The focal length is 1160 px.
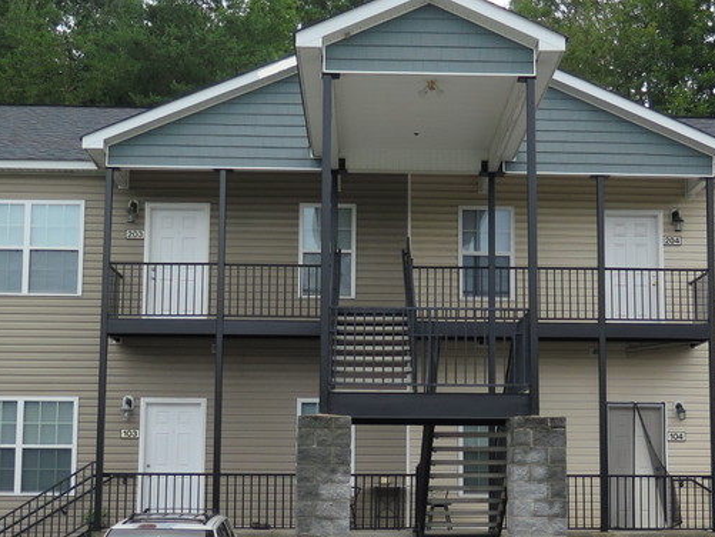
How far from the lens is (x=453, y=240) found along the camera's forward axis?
20.6 meters

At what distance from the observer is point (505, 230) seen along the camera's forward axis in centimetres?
2055

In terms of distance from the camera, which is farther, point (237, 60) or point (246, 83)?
point (237, 60)

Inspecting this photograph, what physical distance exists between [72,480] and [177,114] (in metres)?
6.40

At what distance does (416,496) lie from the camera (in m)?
16.9

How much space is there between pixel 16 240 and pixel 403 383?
938 centimetres

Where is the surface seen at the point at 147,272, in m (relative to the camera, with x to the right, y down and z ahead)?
(-3.55, 0.07, 19.88)

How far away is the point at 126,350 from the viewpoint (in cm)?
2019

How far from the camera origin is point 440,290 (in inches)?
794

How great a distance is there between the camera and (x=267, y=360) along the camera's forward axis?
2015 centimetres

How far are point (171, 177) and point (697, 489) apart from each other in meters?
10.5

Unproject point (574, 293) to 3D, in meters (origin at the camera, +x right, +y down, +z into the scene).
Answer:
(3.76, 0.43, 19.89)

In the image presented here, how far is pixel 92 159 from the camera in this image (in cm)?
1972

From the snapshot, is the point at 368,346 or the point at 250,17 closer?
the point at 368,346

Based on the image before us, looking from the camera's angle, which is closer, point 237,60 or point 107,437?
point 107,437

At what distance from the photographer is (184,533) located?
45.3 ft

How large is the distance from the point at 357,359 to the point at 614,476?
5263 millimetres

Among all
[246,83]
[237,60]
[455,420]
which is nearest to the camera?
[455,420]

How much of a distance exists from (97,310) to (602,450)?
29.4 ft

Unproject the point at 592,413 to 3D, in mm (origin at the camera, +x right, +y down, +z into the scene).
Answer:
(4132, 2538, 20005)

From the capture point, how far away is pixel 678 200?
20713 millimetres

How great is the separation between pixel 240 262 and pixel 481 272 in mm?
4237

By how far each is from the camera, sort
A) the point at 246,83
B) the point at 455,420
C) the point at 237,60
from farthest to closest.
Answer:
the point at 237,60, the point at 246,83, the point at 455,420
